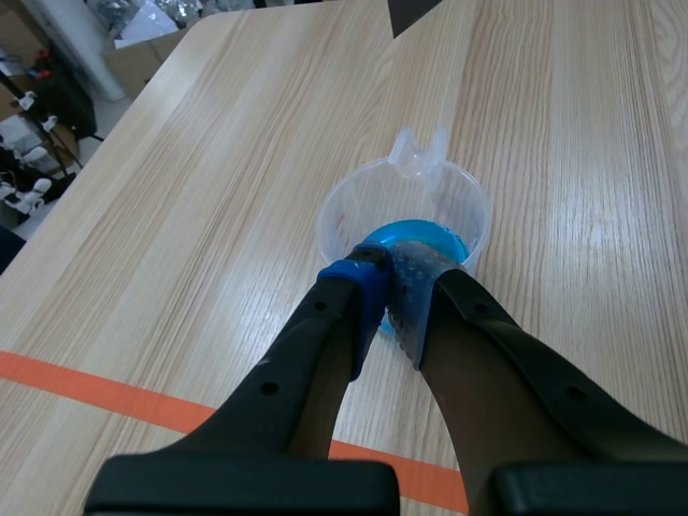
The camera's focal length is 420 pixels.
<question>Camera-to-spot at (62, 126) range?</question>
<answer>1.773 meters</answer>
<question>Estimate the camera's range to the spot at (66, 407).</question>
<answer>0.304 meters</answer>
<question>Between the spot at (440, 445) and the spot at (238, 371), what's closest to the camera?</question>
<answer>The spot at (440, 445)</answer>
